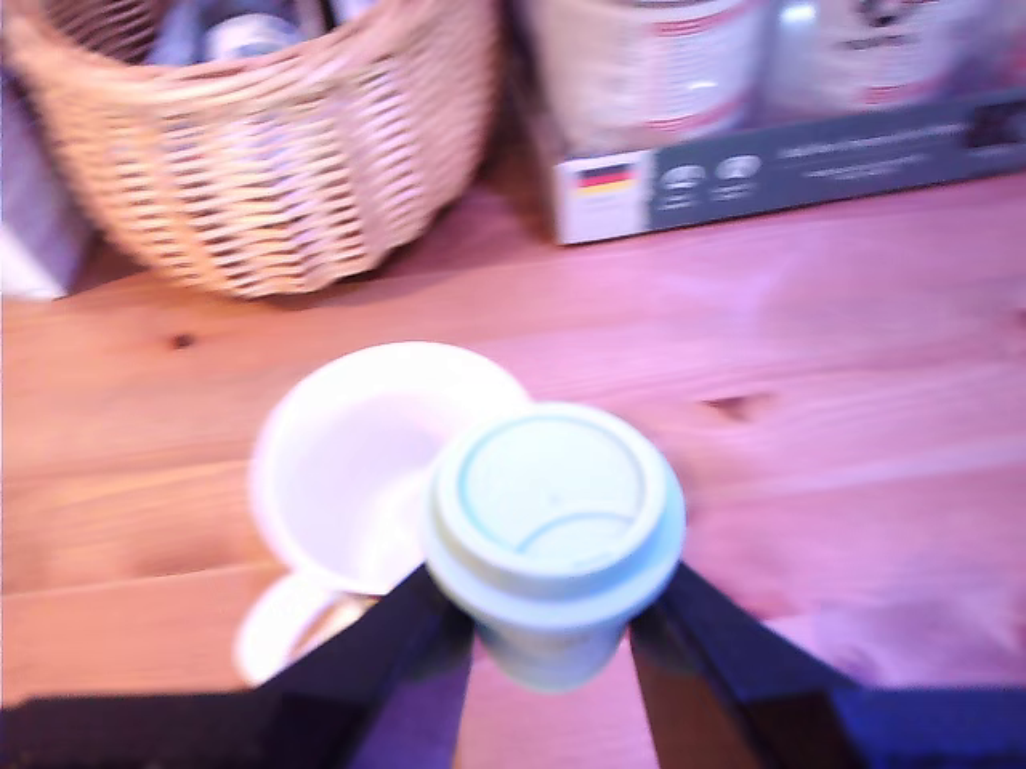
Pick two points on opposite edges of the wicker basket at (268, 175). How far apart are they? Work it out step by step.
Real span ≈ 18.2 cm
Opposite edges: (55, 148), (481, 148)
Apparent span = 481 - 55 = 426 px
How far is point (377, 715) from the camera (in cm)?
7.9
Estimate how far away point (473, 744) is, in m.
0.240
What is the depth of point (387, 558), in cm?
25.5
